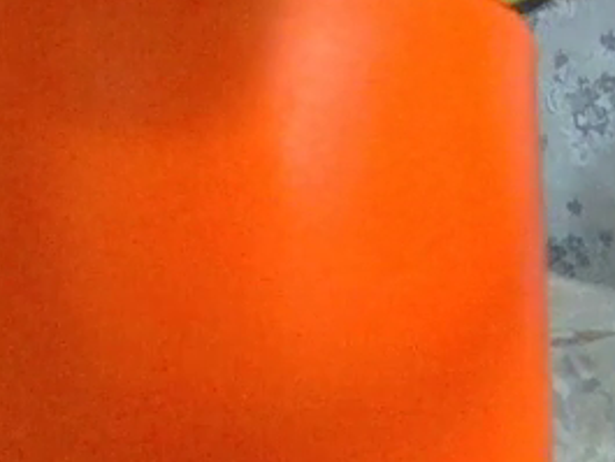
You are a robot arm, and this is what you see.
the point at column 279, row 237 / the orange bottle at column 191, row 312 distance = 0.6cm
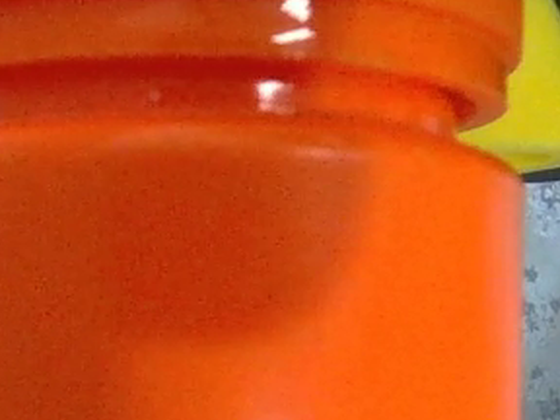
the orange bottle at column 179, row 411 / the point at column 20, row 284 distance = 1.3cm
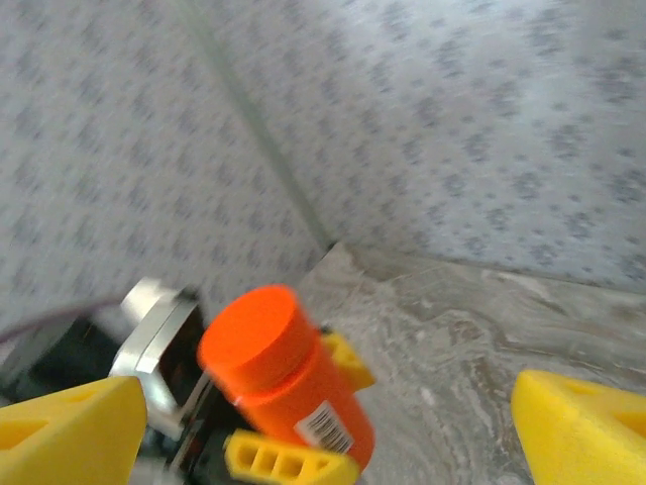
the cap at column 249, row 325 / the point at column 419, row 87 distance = 49.0cm
